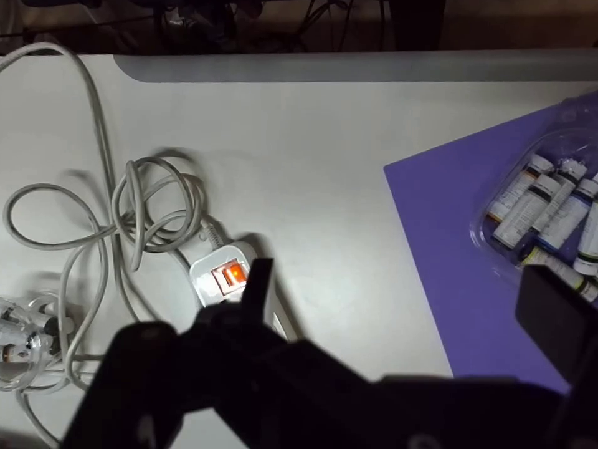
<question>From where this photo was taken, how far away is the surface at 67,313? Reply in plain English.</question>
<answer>Measured from the camera, the surface at 67,313 is 62.1 cm away.</answer>
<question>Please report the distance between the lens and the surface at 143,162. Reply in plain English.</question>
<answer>The distance from the camera to the surface at 143,162 is 54.7 cm.</answer>
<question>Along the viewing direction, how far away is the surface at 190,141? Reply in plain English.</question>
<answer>From where the picture was taken, the surface at 190,141 is about 55.8 cm away.</answer>
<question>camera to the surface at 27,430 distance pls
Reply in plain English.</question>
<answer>Measured from the camera, the surface at 27,430 is 66.1 cm away.</answer>
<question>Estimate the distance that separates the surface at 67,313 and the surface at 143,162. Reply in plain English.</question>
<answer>The straight-line distance between the surface at 67,313 and the surface at 143,162 is 24.1 cm.</answer>
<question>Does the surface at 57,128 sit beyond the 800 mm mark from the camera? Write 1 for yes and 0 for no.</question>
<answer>0</answer>
